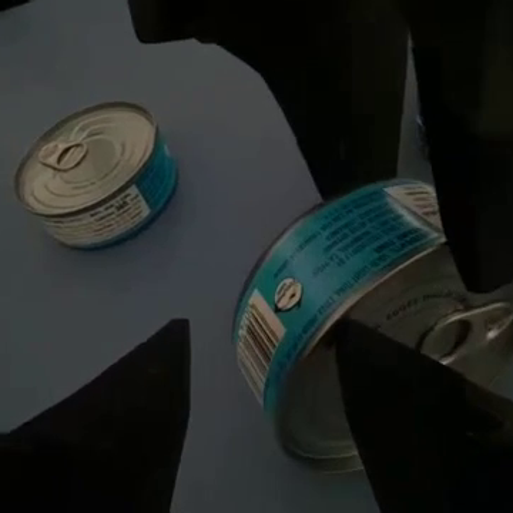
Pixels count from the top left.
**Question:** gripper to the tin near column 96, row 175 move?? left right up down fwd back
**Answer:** Left 0.074 meters, up 0.012 meters and forward 0.143 meters.

